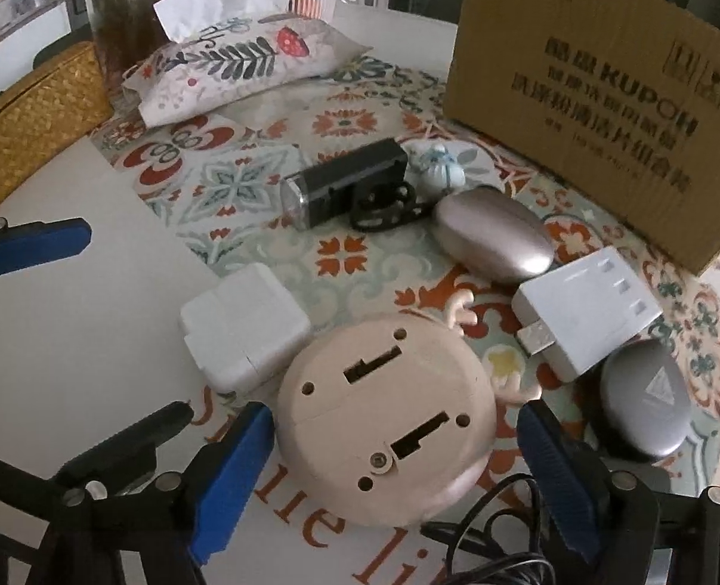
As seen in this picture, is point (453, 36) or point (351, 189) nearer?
point (351, 189)

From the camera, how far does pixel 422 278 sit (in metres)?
0.175

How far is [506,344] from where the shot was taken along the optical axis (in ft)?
0.503

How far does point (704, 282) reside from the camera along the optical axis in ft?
0.581

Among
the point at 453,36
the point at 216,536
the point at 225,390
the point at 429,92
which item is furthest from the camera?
the point at 453,36

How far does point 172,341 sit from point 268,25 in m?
0.290

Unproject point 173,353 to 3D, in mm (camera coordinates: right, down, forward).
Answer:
(-86, 27, 151)

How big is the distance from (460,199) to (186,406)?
0.150 metres

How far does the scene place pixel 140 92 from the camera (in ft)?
0.887

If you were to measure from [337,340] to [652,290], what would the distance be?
0.632 feet

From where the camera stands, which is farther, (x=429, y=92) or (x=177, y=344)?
(x=429, y=92)

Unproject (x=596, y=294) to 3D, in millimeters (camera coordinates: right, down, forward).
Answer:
(111, 0, 148)

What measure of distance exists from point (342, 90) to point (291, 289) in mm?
227

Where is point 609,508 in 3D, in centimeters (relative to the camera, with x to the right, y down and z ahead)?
(5.2, 4.6, 5.4)

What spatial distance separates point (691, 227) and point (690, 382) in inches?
3.84

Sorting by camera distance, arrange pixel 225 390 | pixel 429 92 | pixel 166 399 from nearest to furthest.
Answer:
pixel 225 390 < pixel 166 399 < pixel 429 92

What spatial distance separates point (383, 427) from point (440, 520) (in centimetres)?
5.0

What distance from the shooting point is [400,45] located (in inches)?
15.83

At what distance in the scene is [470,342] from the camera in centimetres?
15.4

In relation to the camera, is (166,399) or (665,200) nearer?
(166,399)

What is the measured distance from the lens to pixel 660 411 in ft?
0.341

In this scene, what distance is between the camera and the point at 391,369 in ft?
0.358

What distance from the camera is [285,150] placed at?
0.238 m
